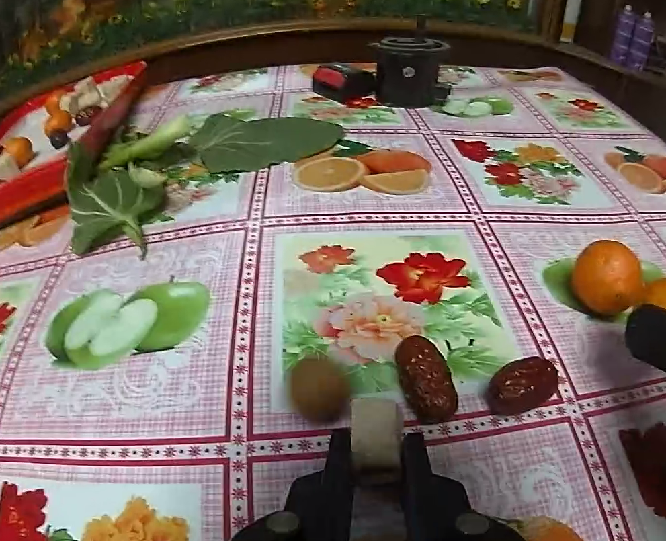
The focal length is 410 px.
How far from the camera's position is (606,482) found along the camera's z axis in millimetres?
106

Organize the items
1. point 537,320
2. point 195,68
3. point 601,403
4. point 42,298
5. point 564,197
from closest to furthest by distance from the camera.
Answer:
1. point 601,403
2. point 537,320
3. point 42,298
4. point 564,197
5. point 195,68

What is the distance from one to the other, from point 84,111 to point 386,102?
0.312 metres

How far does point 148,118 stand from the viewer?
374 millimetres

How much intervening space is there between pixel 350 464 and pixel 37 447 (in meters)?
0.127

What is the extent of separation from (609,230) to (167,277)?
251 mm

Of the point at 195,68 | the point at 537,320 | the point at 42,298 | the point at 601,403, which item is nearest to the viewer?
the point at 601,403

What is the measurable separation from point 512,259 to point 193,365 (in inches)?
6.13

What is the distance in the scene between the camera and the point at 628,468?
10.8cm

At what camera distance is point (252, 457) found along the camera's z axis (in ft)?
0.402

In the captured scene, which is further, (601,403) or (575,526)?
(601,403)

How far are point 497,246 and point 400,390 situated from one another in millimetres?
104

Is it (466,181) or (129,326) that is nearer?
(129,326)

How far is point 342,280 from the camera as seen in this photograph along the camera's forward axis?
0.183 metres

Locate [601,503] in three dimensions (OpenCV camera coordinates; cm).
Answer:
(8.9, 7.5, 10.0)

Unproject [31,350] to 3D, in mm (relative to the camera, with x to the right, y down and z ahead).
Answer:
(-148, 31, 160)

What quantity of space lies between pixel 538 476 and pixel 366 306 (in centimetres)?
9.5

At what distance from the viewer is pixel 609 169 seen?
26.9 cm

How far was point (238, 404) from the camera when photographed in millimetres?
137

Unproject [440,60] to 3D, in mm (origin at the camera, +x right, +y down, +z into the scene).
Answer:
(91, -195, 335)

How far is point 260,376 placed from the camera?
14.6cm

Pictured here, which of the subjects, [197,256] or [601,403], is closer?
[601,403]

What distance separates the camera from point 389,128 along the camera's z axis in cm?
31.9
